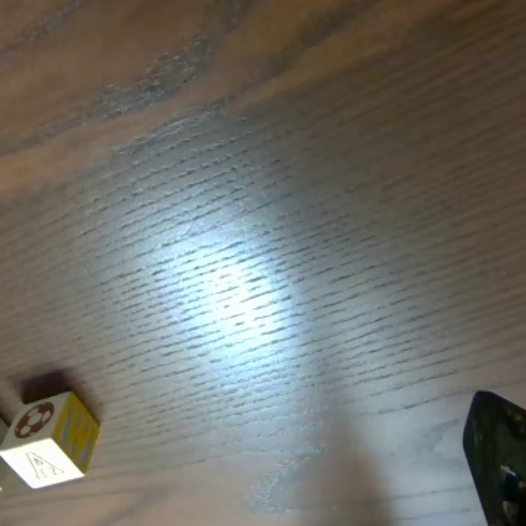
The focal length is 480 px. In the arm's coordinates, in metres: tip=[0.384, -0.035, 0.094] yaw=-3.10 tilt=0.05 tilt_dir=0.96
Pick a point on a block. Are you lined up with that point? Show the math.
Block: at (47, 446)
Spot straight below the gripper: (230, 229)
Gap right in the picture ≈ -0.081 m
Gap up in the picture ≈ -0.098 m
Picture right, in the arm's axes = (cos(yaw), sin(yaw)) = (cos(-3.10), sin(-3.10)) = (-0.999, -0.042)
Picture up, in the arm's axes = (-sin(yaw), cos(yaw)) = (0.042, -0.999)
Move = gap right × picture right + gap up × picture up = -0.081 × (-0.999, -0.042) + (-0.098) × (0.042, -0.999) = (0.077, 0.101) m
Goal = tip + move = (0.384, -0.035) + (0.077, 0.101) = (0.461, 0.066) m
Length of the move = √(0.077² + 0.101²) = 0.127 m
Lined up (within 0.02 m)? 0.127 ≥ 0.02, so no
